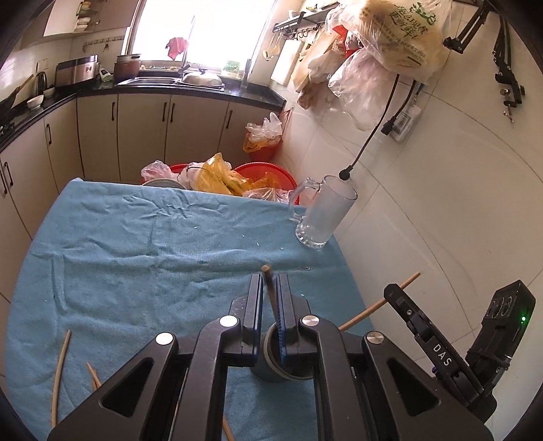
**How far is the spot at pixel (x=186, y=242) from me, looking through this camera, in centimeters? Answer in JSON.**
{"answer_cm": 36.0}

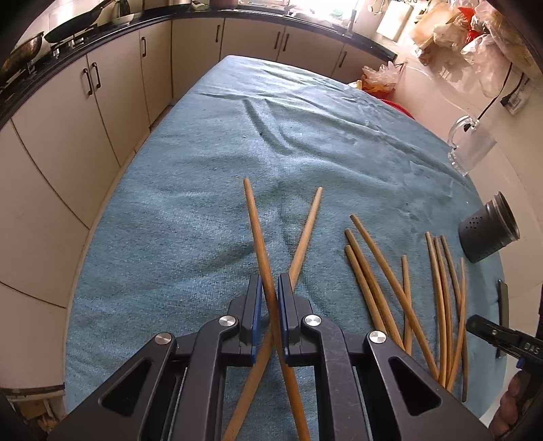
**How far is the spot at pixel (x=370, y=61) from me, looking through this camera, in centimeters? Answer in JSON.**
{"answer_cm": 88.7}

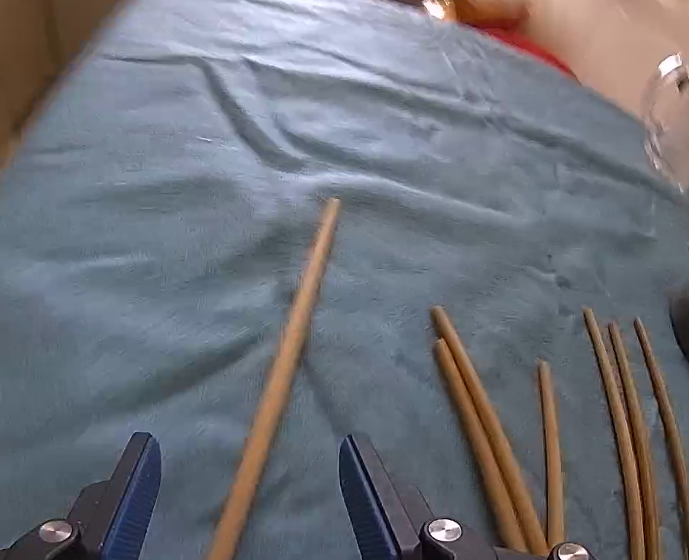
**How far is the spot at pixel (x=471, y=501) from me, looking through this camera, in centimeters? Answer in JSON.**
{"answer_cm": 15.6}

